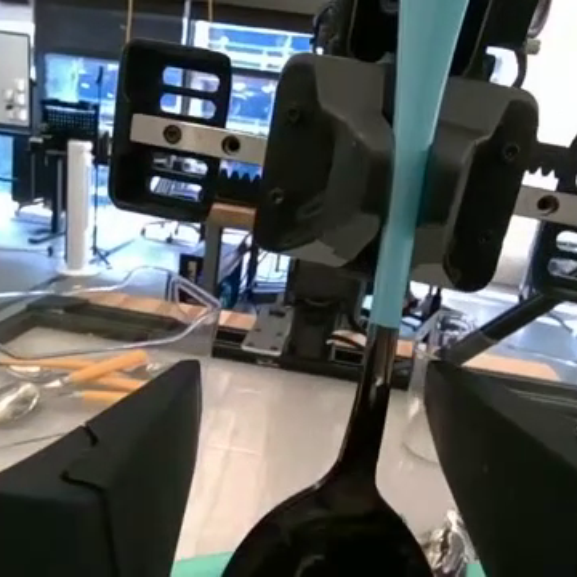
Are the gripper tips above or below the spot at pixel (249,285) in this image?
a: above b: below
b: below
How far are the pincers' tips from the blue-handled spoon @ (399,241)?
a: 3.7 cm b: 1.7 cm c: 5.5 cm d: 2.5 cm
a: 3.7 cm
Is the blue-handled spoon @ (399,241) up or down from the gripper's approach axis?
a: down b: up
b: up
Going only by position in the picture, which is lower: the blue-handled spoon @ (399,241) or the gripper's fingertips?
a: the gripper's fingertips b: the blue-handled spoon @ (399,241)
a: the gripper's fingertips
